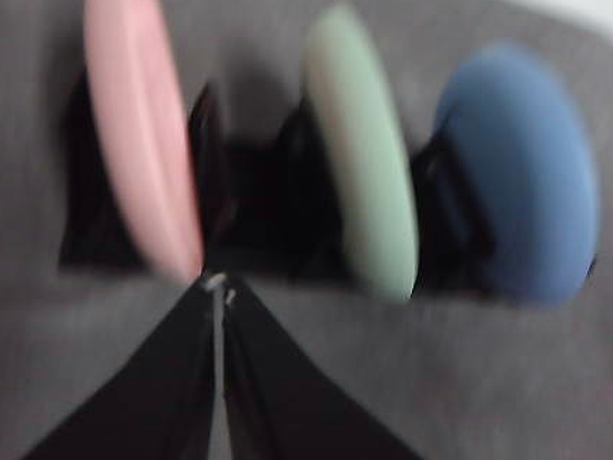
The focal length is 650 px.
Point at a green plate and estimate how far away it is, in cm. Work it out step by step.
Location: (345, 81)
Edges: (329, 8), (398, 299)
Apparent span = sqrt((398 - 329)^2 + (299 - 8)^2) = 299 px
Real span: about 18.0 cm
Depth = focal length * real span / apparent span = 650 * 18.0 / 299 = 39.1 cm
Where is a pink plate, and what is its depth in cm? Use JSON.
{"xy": [137, 97], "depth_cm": 27.3}
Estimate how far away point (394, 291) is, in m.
0.377
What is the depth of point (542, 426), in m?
0.488
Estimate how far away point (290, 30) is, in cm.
64.4
